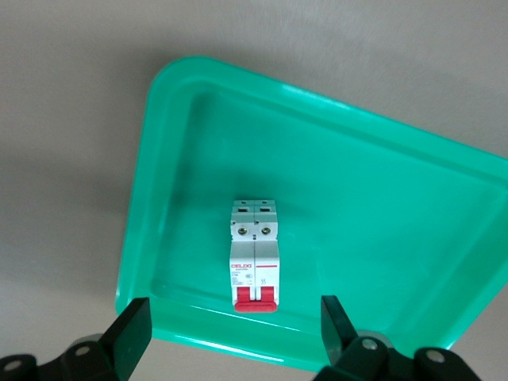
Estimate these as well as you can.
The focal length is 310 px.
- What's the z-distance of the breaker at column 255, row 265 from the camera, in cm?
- Roughly 22.0 cm from the viewpoint.
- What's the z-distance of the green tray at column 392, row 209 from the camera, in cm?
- Roughly 27.3 cm from the viewpoint.
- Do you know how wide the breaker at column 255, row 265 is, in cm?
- About 3.5 cm.
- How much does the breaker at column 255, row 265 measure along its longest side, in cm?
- I'd put the breaker at column 255, row 265 at 8.9 cm.
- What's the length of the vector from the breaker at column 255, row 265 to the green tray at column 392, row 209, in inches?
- Somewhere around 5.4 in.
